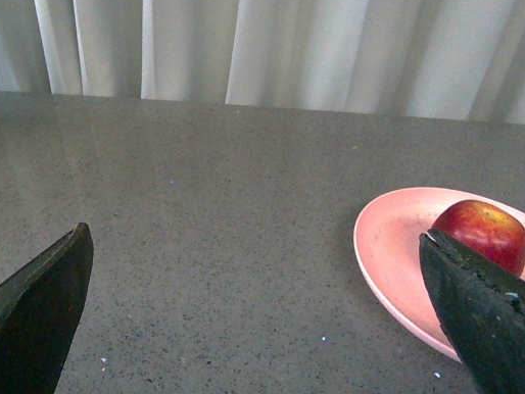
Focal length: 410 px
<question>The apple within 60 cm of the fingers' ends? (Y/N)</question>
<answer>Y.</answer>
